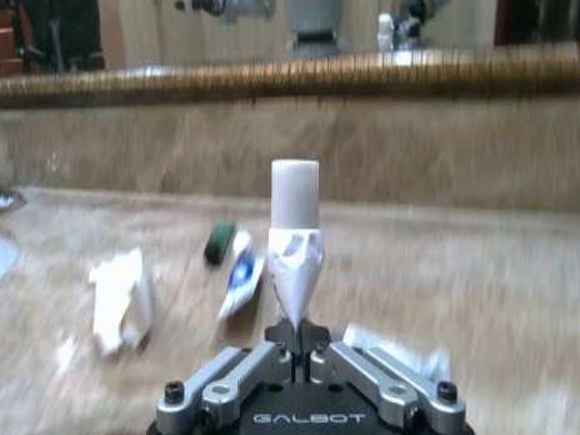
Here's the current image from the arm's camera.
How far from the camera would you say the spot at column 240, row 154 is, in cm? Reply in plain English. Measured from the camera, the spot at column 240, row 154 is 68.3 cm away.
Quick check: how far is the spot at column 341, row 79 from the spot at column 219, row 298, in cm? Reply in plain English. Straight-line distance, the spot at column 341, row 79 to the spot at column 219, row 298: 29.1 cm.
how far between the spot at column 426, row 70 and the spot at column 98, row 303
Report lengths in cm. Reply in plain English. A straight line from the spot at column 426, row 70 to the spot at column 98, row 303 would be 47.4 cm long.
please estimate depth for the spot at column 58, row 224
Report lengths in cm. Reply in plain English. The camera is separated from the spot at column 58, row 224 by 69.9 cm.
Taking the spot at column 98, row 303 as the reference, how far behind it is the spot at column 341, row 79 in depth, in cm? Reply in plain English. From the camera, the spot at column 341, row 79 is more distant than the spot at column 98, row 303 by 12.4 cm.
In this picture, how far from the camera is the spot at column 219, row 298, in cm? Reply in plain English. From the lens, the spot at column 219, row 298 is about 50.6 cm away.
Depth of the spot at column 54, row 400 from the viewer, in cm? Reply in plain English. The spot at column 54, row 400 sits 39.5 cm from the camera.
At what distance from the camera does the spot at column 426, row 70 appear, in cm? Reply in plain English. Along the camera's viewing axis, the spot at column 426, row 70 is 55.5 cm out.
